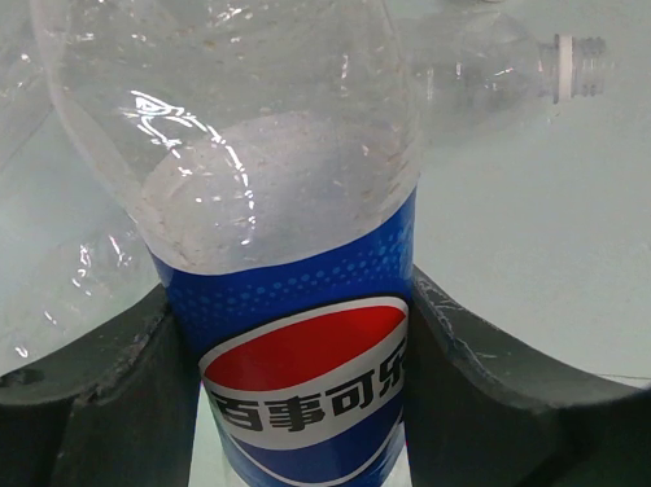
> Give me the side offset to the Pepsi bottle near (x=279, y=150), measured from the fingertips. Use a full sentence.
Seen from the wrist camera, the Pepsi bottle near (x=279, y=150) is offset from the fingertips by 0.3 cm left.
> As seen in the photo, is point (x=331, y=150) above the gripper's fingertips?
Yes.
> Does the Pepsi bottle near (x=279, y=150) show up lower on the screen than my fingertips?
No.
